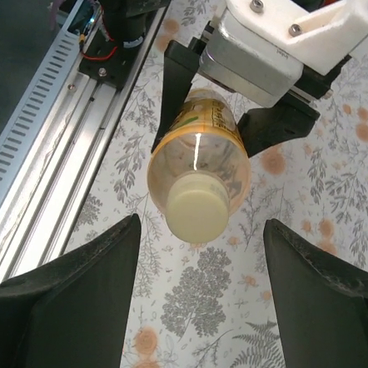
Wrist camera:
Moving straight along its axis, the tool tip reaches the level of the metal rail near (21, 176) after 7.8 in.
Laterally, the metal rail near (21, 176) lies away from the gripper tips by 9.5 in to the left.
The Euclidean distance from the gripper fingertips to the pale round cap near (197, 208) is 0.3 in.
